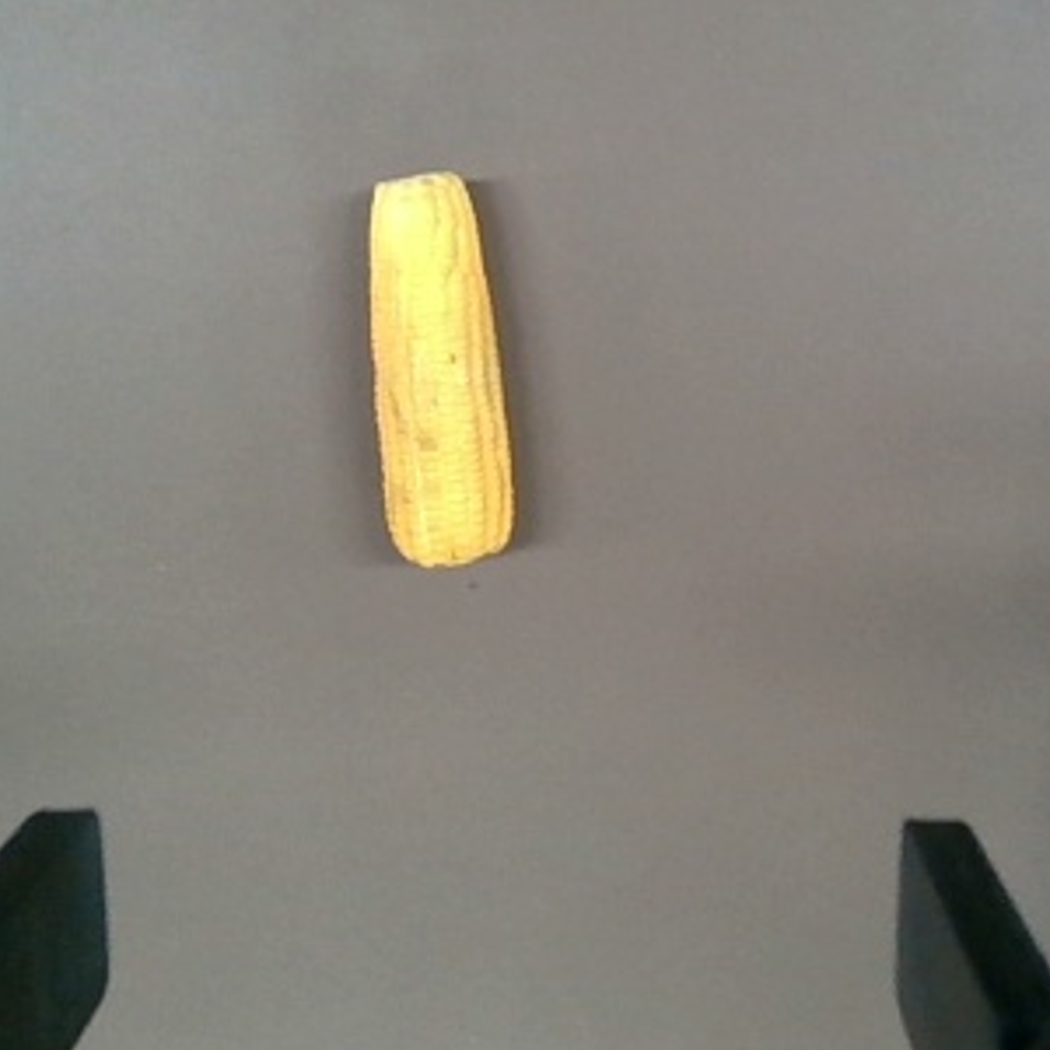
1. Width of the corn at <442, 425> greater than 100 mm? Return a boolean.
false
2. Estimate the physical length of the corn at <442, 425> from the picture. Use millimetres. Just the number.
155
